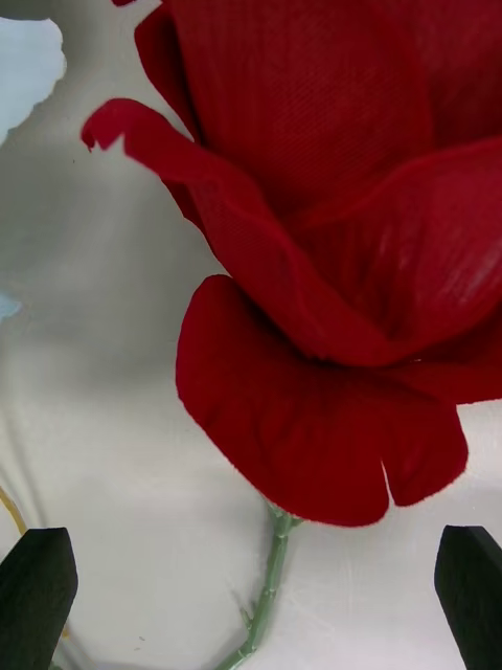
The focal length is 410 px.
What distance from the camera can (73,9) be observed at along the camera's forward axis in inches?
3.75

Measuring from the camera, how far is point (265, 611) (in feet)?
0.52

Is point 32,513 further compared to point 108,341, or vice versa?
point 32,513

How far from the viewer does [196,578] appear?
161 mm

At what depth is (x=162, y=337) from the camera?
0.12 metres

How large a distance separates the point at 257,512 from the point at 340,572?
36 mm

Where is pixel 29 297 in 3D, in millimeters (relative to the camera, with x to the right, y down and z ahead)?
(-68, -12, 128)

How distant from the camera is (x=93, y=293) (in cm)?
12.3

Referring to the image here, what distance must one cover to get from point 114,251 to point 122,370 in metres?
0.04

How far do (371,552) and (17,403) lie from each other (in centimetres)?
13.3

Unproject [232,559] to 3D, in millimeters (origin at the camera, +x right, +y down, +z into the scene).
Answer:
(-5, 83, 152)

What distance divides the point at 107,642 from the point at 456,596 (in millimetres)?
178

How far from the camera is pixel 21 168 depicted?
4.44 inches

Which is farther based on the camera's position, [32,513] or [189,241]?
[32,513]

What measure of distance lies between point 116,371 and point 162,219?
51 mm

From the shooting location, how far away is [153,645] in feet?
0.61

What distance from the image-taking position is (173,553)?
0.518 feet

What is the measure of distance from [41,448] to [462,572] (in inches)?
5.50

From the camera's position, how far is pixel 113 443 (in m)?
0.14

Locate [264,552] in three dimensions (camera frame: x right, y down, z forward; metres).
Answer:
(0.007, 0.077, 0.147)

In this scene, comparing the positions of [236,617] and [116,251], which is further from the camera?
[236,617]
